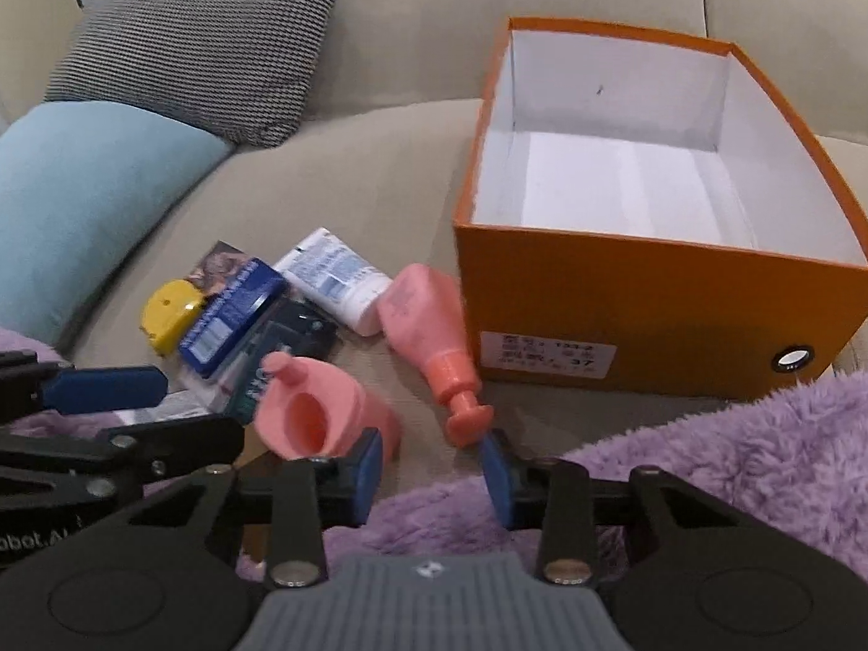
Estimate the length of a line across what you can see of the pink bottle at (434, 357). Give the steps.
Real size ~ 10.6 cm
Opposite edges: (408, 265), (460, 447)
Apparent size = sqrt((460 - 408)**2 + (447 - 265)**2) = 189 px
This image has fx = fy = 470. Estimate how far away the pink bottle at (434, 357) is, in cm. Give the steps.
Distance from the camera = focal length * real size / apparent size = 470 * 10.6 / 189 = 26.4 cm
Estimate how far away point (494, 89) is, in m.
0.252
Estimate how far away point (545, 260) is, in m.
0.182
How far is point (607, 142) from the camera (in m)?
0.398
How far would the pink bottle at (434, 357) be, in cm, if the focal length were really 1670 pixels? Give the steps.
Distance from the camera = focal length * real size / apparent size = 1670 * 10.6 / 189 = 93.7 cm
